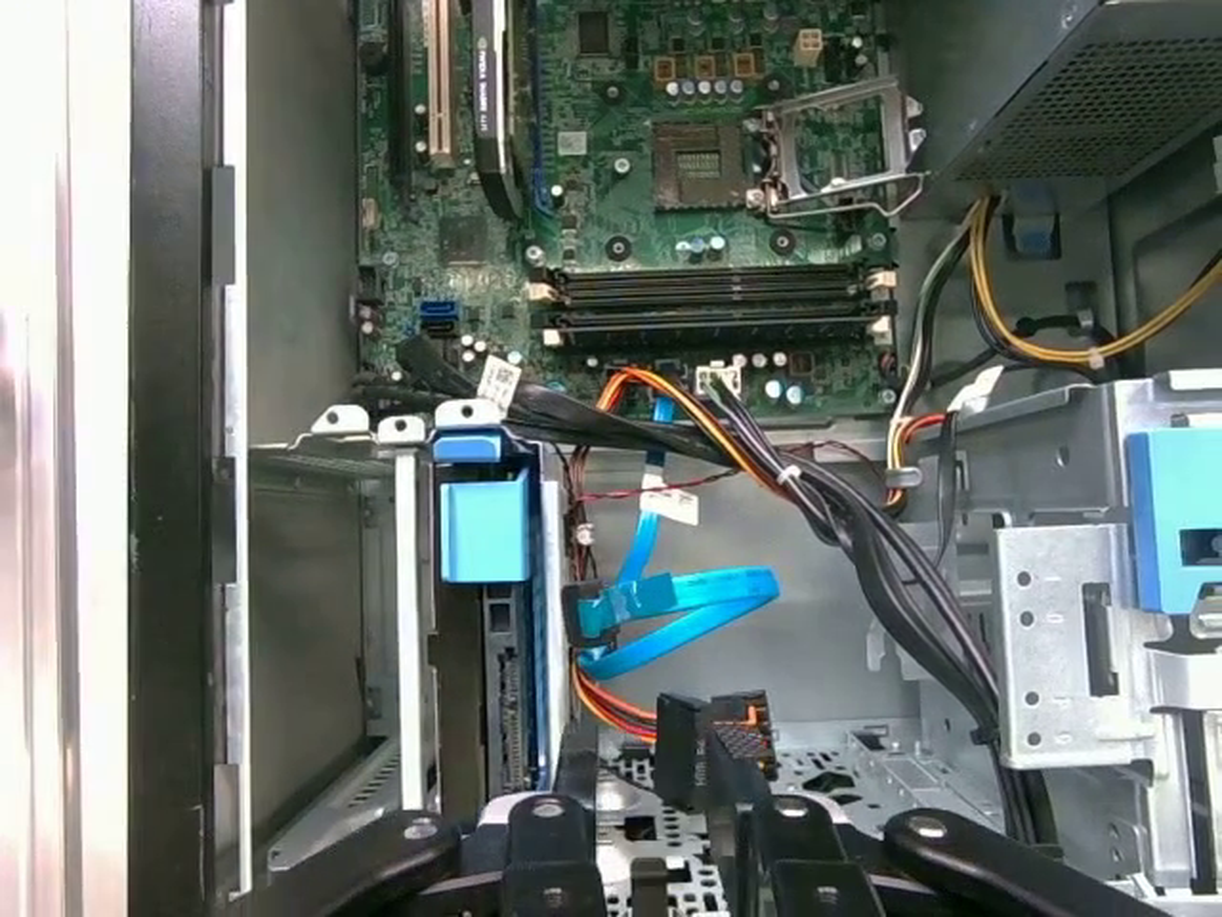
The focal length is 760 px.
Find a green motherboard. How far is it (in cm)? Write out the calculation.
Position in the image: (638, 253)
Edge pixels: (361, 212), (877, 212)
Span in the image = 877 − 361 = 516 px
Real span ≈ 23.5 cm
Distance from the camera = focal length × real span ÷ span in the image = 760 × 23.5 ÷ 516 = 34.6 cm
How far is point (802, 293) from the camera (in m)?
0.335
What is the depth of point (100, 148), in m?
0.375
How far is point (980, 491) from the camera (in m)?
0.269
